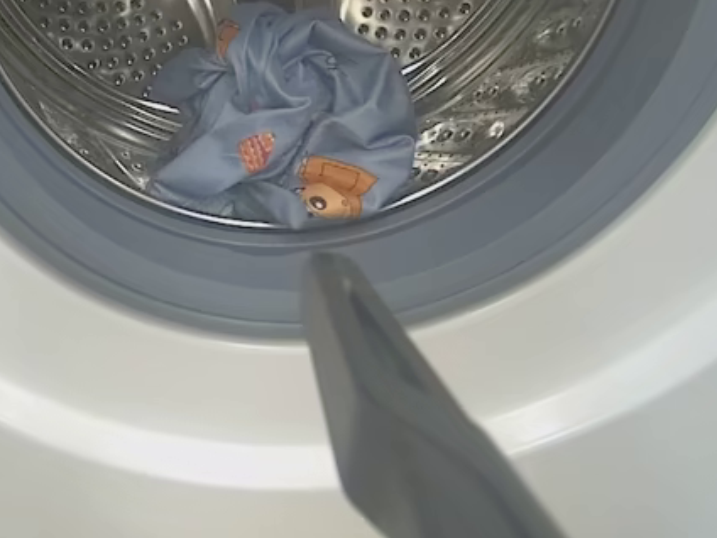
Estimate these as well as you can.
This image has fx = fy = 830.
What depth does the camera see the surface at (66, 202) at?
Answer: 0.349 meters
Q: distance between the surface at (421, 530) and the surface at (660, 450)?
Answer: 0.394 meters
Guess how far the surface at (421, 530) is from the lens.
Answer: 0.078 meters
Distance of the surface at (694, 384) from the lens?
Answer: 0.420 meters
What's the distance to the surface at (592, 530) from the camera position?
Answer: 0.473 meters
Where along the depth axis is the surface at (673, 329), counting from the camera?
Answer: 0.420 meters
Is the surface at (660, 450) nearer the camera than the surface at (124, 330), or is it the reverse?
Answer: the surface at (124, 330)
